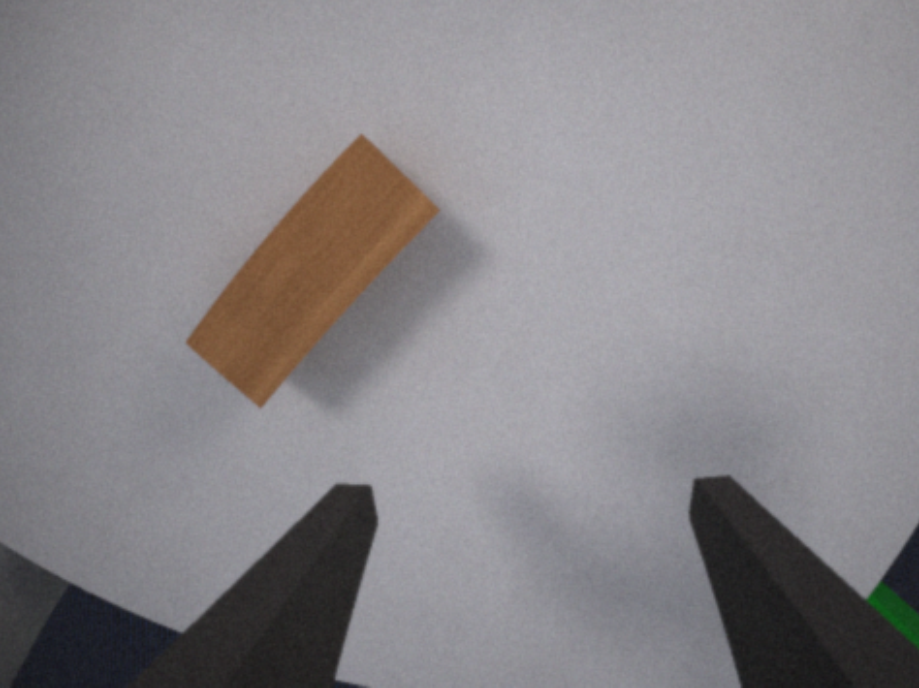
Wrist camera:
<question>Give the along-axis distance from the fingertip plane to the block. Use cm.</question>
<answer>3.2 cm</answer>
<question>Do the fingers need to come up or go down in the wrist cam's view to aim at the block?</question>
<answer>up</answer>
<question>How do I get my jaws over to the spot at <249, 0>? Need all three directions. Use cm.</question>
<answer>8.1 cm left, then 11.9 cm up, then 5.1 cm forward</answer>
